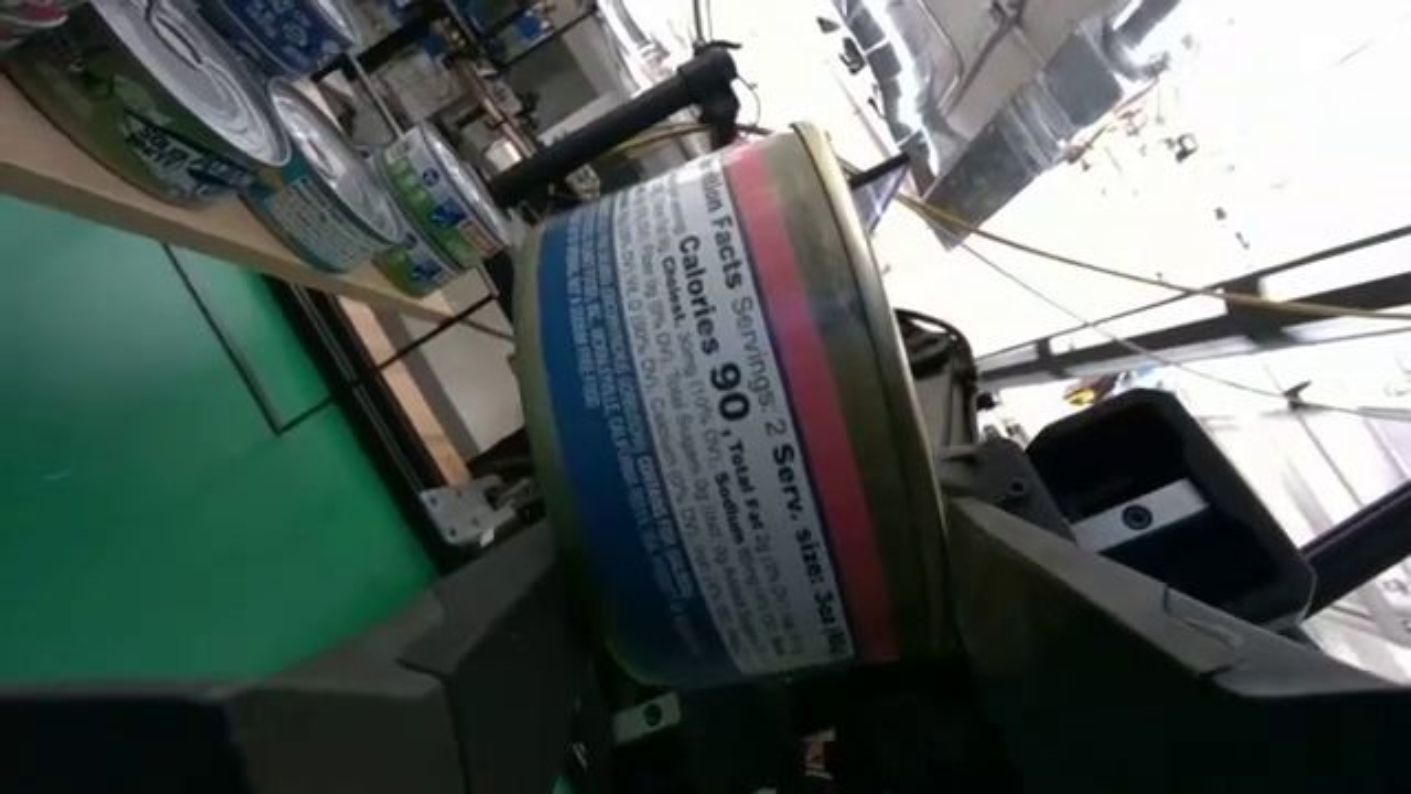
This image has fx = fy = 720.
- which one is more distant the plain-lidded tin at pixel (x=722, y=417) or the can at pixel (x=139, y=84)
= can
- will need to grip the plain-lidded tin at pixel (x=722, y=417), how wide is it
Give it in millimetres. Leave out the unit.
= 45
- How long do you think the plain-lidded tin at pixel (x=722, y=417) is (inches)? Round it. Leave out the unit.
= 3
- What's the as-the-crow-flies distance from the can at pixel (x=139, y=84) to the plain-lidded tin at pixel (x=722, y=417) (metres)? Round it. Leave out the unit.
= 0.24
